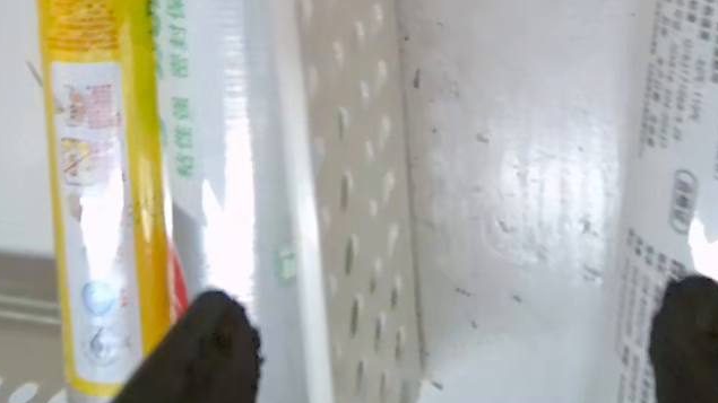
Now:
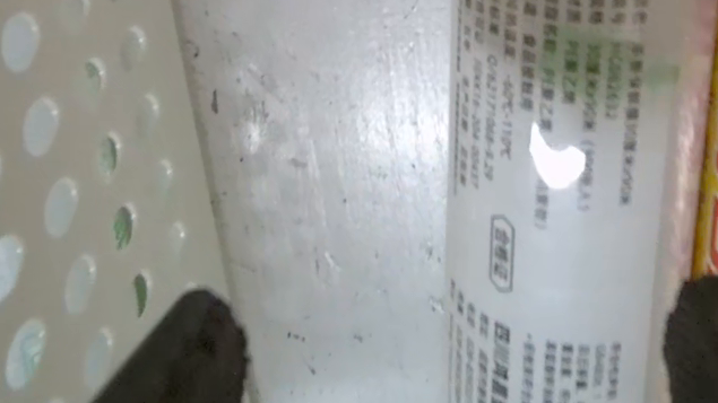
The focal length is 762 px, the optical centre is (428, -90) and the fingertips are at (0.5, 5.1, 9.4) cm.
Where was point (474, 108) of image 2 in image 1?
[667, 82]
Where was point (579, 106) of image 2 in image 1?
out of view
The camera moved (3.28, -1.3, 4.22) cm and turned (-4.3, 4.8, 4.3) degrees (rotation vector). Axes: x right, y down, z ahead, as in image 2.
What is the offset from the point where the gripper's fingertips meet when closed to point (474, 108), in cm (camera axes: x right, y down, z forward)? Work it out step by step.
Match in image 1: (667, 82)
Lens distortion: small
Corrected for the turn = (667, 82) rotated by (4.3, -4.8, -4.3) degrees = (606, 4)
Parallax in x = 606 − 474 = 132 px
Pixels from centre = 606 − 428 = 178 px
Depth = (focal length × move right − pixels from centre × move ahead) / parallax = (762 × 3.28 − 178 × 4.22) / 132 = (2499.36 − 751.16) / 132 = 1748.2 / 132 = 13.2 cm
Right of the camera ≈ 0.8 cm
Down from the camera ≈ 3.2 cm
From the fingertips = (right, down, depth) − fingertips = (0.8, 3.2, 13.2) − (0.5, 5.1, 9.4) = (0.3, -1.9, 3.8) cm
Between the fingers? no
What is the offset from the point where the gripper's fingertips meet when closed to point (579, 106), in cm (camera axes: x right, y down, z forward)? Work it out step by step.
Match in image 1: out of view, so can't triangulate
Depth ≈ 12.5 cm
Right of the camera ≈ 2.5 cm
Down from the camera ≈ 3.0 cm
From the fingertips = (right, down, depth) − fingertips = (2.5, 3.0, 12.5) − (0.5, 5.1, 9.4) = (2.0, -2.1, 3.1) cm
Between the fingers? no
